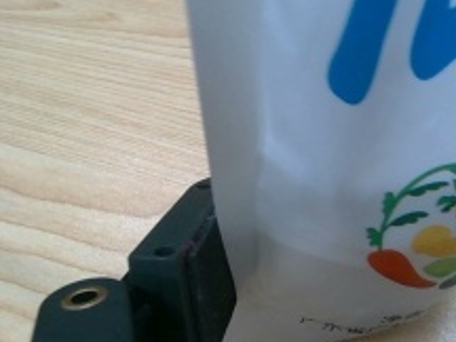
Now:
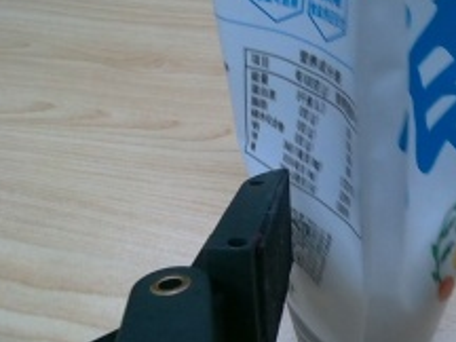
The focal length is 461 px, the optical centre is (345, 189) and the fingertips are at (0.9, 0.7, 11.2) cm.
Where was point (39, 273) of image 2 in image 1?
[32, 181]
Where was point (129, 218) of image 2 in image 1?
[138, 130]
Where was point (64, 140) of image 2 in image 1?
[69, 41]
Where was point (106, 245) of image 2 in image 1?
[111, 157]
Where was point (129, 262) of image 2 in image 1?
[135, 177]
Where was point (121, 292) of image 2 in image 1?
[124, 209]
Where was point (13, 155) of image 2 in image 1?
[11, 53]
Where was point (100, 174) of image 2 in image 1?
[108, 80]
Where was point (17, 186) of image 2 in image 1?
[14, 87]
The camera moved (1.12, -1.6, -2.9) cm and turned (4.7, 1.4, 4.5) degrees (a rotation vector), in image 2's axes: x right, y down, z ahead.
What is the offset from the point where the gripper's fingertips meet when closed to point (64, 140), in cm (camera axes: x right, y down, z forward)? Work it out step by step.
Same point in image 1: (69, 41)
Lens distortion: small
With the camera's turn undone = (69, 41) rotated by (-4.7, -1.4, -4.5) degrees = (50, 102)
Shift in y = 102 - 140 = -38 px
Pixels from centre = 102 - 189 = -87 px
Depth = (focal length × move down - pixels from centre × move ahead) / shift = (461 × (-1.6) - (-87) × (-2.9)) / (-38) = (-737.6 - 252.3) / (-38) = -989.9 / (-38) = 26.1 cm
Right of the camera ≈ -16.1 cm
Down from the camera ≈ -2.8 cm
From the fingertips = (right, down, depth) - fingertips = (-16.1, -2.8, 26.1) - (0.9, 0.7, 11.2) = (-17.0, -3.5, 14.9) cm
Between the fingers? no
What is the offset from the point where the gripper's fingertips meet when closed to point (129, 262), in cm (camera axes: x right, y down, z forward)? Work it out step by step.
Same point in image 1: (135, 177)
Lens distortion: small
With the camera's turn undone = (135, 177) rotated by (-4.7, -1.4, -4.5) degrees = (122, 232)
Shift in y = 232 - 262 = -30 px
Pixels from centre = 232 - 189 = 43 px
Depth = (focal length × move down - pixels from centre × move ahead) / shift = (461 × (-1.6) - 43 × (-2.9)) / (-30) = (-737.6 - (-124.7)) / (-30) = -612.9 / (-30) = 20.4 cm
Right of the camera = (x - centre x) × depth / focal length = (129 - 345) × 20.4 / 461 = -9.6 cm
Down from the camera = (y - centre y) × depth / focal length = (262 - 189) × 20.4 / 461 = 3.2 cm
From the fingertips = (right, down, depth) - fingertips = (-9.6, 3.2, 20.4) - (0.9, 0.7, 11.2) = (-10.5, 2.5, 9.2) cm
Between the fingers? no
